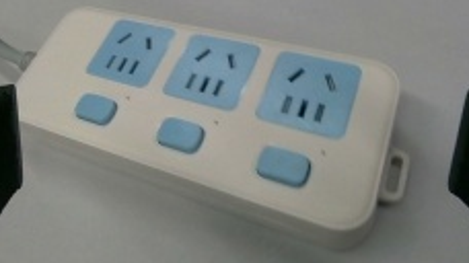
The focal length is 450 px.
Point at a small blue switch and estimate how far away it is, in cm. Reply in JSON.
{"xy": [97, 107], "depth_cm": 19.4}
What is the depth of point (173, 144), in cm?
17.6
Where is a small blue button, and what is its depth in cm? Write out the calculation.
Pixel: (284, 165)
Edge pixels: (259, 158), (307, 174)
Apparent size = √((307 − 259)² + (174 − 158)²) = 51 px
Actual size ≈ 1.8 cm
Depth = focal length × actual size ÷ apparent size = 450 × 1.8 ÷ 51 = 15.9 cm
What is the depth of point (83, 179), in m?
0.210
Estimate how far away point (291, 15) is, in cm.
23.7
